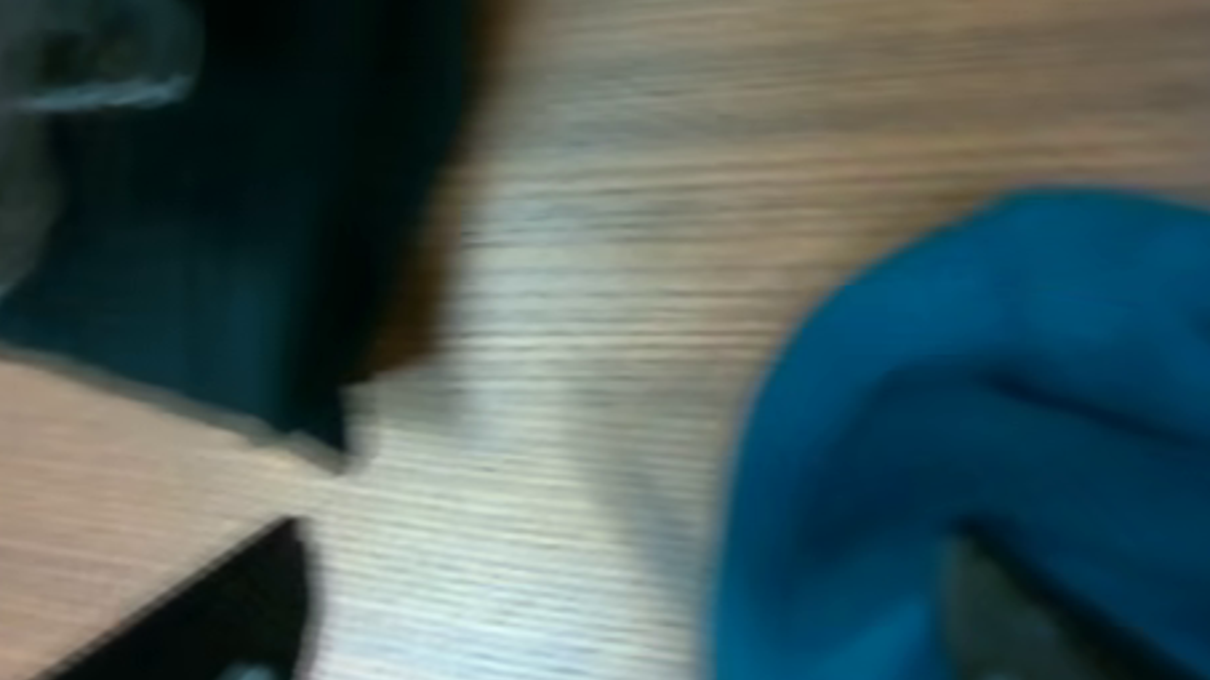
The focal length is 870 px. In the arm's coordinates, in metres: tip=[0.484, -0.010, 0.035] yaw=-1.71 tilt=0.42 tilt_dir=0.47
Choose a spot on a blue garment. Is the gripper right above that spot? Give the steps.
Blue garment: pixel (1115, 382)
Going straight down, the gripper lands at: (696, 437)
Error right in the picture ≈ 0.060 m
Error up in the picture ≈ 0.014 m
Picture right, in the arm's axes = (cos(yaw), sin(yaw)) = (cos(-1.71), sin(-1.71)) = (-0.139, -0.990)
Picture up, in the arm's axes = (-sin(yaw), cos(yaw)) = (0.990, -0.139)
Move = error right · picture right + error up · picture up = 0.060 · (-0.139, -0.990) + 0.014 · (0.990, -0.139) = (0.006, -0.061) m
Target = tip + move = (0.484, -0.010) + (0.006, -0.061) = (0.490, -0.071) m
Length of the move = √(0.006² + (-0.061)²) = 0.061 m
Lined up (within 0.02 m)? 0.061 ≥ 0.02, so no
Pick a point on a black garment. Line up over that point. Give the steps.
Black garment: pixel (209, 284)
Going straight down, the gripper lands at: (696, 437)
Error right in the picture ≈ -0.064 m
Error up in the picture ≈ 0.026 m
Picture right, in the arm's axes = (cos(yaw), sin(yaw)) = (cos(-1.71), sin(-1.71)) = (-0.139, -0.990)
Picture up, in the arm's axes = (-sin(yaw), cos(yaw)) = (0.990, -0.139)
Move = error right · picture right + error up · picture up = -0.064 · (-0.139, -0.990) + 0.026 · (0.990, -0.139) = (0.035, 0.060) m
Target = tip + move = (0.484, -0.010) + (0.035, 0.060) = (0.519, 0.050) m
Length of the move = √(0.035² + 0.060²) = 0.069 m
Lined up before the move (within 0.02 m)? 0.069 ≥ 0.02, so no
